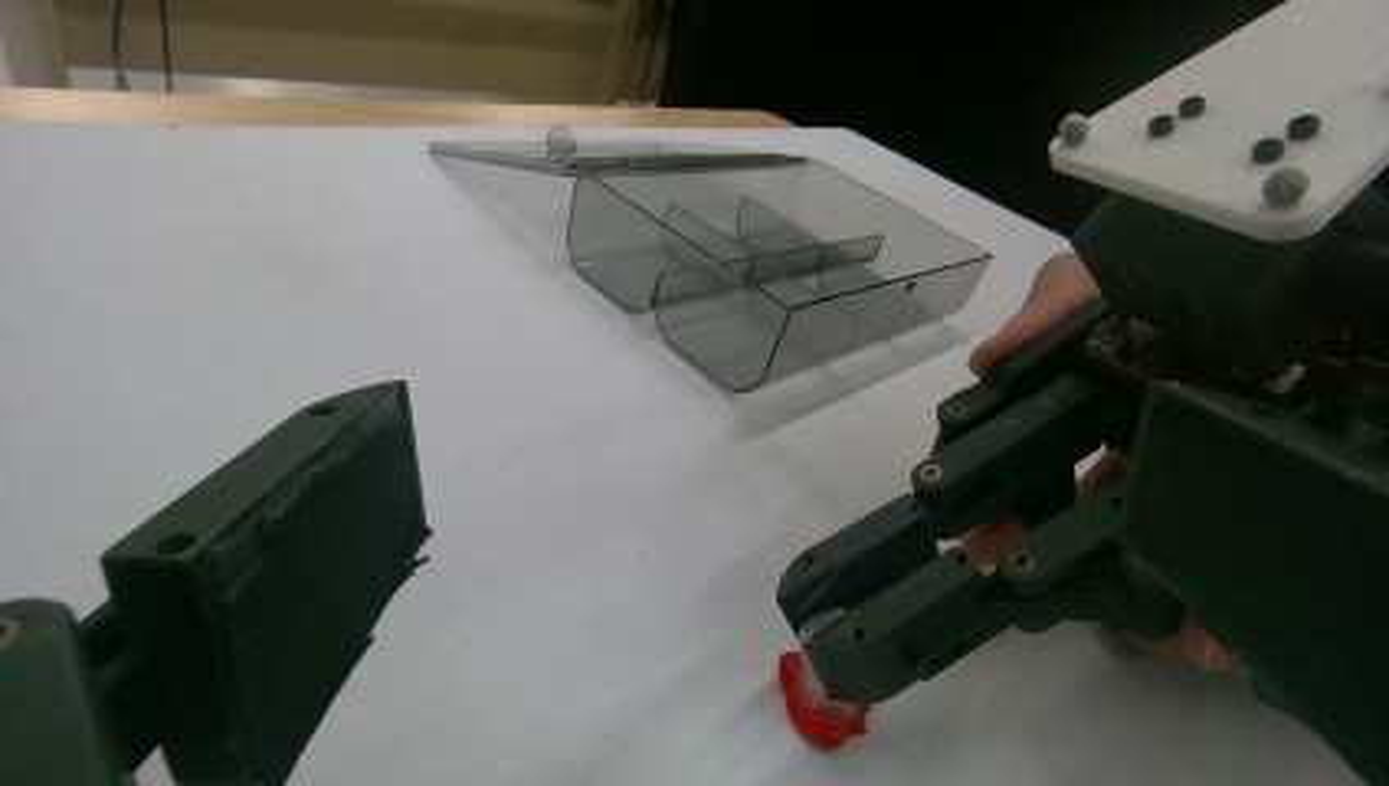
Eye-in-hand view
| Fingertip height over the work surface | 3.5 in |
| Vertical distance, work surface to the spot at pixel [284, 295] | 0.0 in |
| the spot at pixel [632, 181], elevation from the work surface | 1.5 in |
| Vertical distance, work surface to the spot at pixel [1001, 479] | 2.4 in |
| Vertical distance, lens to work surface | 5.9 in |
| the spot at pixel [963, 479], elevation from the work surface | 2.3 in |
